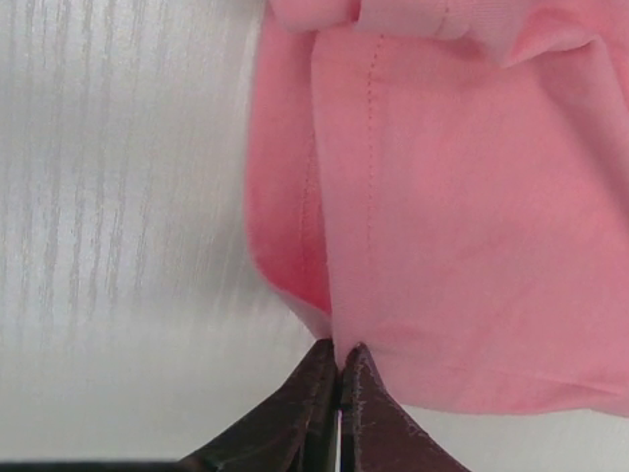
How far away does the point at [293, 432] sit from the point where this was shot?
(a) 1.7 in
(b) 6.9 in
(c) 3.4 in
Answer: (c) 3.4 in
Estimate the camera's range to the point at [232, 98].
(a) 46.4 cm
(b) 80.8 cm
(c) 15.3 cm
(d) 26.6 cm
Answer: (c) 15.3 cm
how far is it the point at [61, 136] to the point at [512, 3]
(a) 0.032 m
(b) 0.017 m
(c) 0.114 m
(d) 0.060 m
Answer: (c) 0.114 m
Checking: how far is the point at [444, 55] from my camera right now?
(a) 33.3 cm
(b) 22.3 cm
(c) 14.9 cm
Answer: (c) 14.9 cm
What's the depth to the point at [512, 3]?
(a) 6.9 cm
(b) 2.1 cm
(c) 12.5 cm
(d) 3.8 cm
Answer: (c) 12.5 cm
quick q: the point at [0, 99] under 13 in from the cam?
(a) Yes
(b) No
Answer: (a) Yes
